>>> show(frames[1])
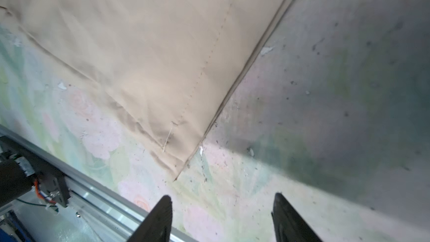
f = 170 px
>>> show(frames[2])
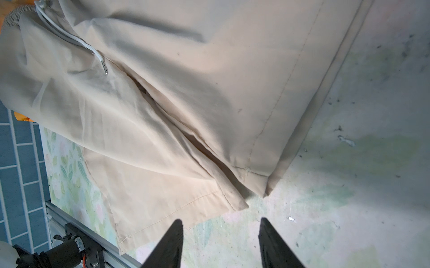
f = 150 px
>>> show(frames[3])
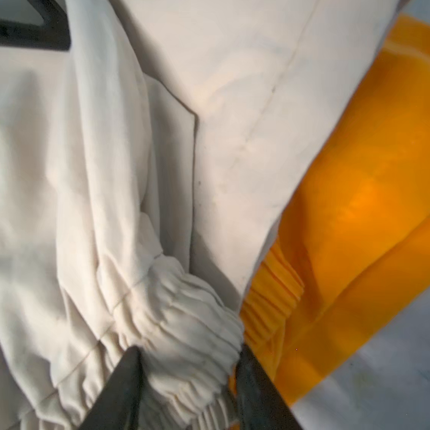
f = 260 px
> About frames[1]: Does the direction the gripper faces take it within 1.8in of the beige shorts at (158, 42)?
no
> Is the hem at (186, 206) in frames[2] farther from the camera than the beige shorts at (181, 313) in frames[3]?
yes
